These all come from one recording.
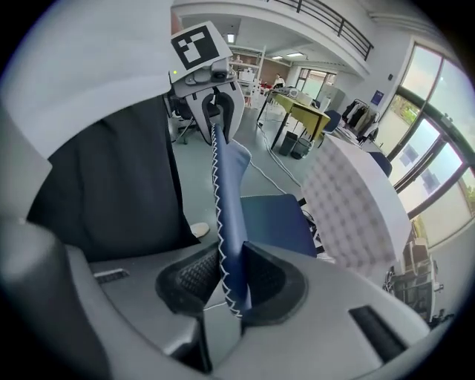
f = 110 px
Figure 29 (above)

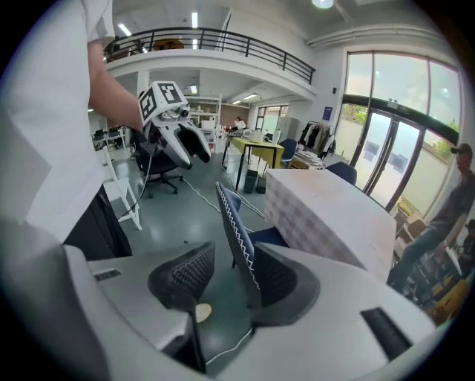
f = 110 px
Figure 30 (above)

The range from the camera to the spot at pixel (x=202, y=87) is three hundred forty-six centimetres.
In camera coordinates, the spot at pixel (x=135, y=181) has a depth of one hundred sixty-seven centimetres.
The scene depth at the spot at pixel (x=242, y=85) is three hundred forty-one centimetres.
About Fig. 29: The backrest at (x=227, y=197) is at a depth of twelve centimetres.
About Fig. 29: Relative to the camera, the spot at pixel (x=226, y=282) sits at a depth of eight centimetres.
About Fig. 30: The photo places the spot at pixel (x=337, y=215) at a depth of thirty-four centimetres.
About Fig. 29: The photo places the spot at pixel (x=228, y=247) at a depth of nine centimetres.
